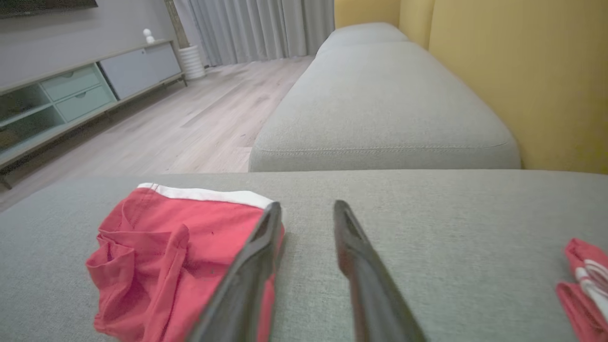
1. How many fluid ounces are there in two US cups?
Two US cups hold 16 US fluid ounces.
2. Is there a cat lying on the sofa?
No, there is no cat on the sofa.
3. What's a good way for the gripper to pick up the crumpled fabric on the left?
Pinch a raised fold, lift gently
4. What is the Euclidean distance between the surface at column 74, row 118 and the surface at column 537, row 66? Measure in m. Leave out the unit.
2.45
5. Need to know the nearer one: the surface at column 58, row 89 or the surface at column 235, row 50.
surface at column 58, row 89
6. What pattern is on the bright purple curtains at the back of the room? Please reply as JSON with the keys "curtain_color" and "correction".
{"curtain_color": "grey", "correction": "The curtains are grey, not bright purple, and no pattern is plain to see."}
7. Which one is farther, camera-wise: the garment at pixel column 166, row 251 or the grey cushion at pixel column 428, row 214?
grey cushion
